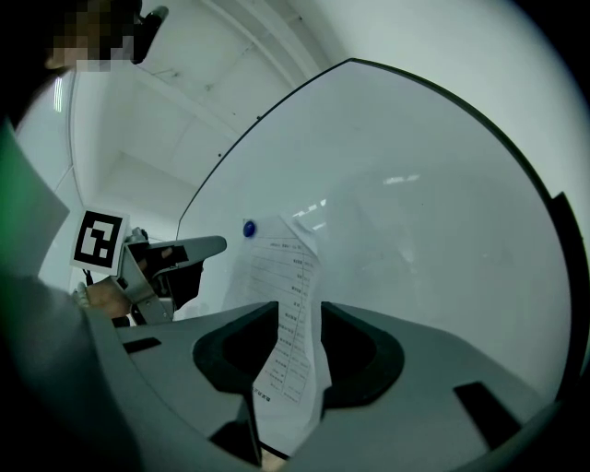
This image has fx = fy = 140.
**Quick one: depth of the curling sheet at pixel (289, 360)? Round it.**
13 centimeters

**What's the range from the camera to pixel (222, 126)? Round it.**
172 centimeters

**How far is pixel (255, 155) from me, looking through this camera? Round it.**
33 centimeters

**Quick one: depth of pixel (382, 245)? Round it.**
12 centimeters

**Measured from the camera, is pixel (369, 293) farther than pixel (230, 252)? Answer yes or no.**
No

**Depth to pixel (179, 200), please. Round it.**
252 centimeters

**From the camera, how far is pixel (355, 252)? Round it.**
13 centimeters

